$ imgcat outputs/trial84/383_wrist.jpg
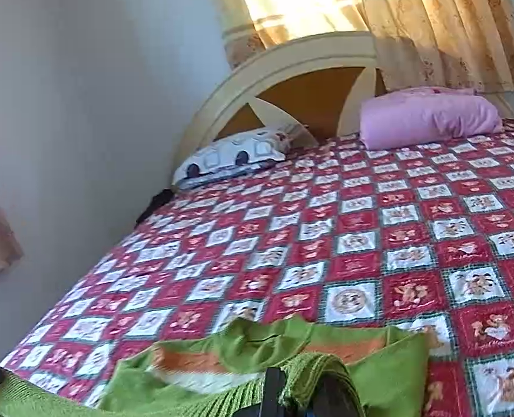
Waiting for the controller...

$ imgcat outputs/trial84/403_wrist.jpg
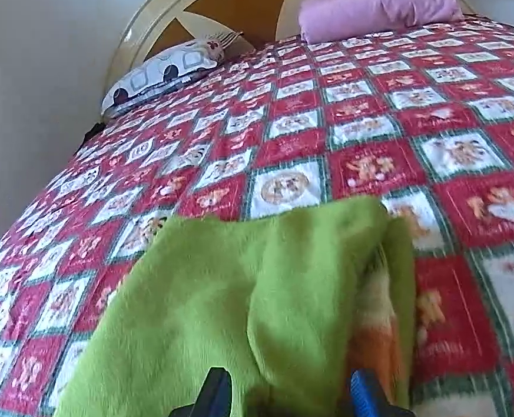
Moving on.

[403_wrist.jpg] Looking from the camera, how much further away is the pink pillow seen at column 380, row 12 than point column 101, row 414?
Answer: 0.83 m
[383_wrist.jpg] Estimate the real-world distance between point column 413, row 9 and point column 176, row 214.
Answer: 1.41 m
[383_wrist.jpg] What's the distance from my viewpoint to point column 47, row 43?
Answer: 1.92 m
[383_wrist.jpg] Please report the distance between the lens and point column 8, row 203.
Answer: 1.54 m
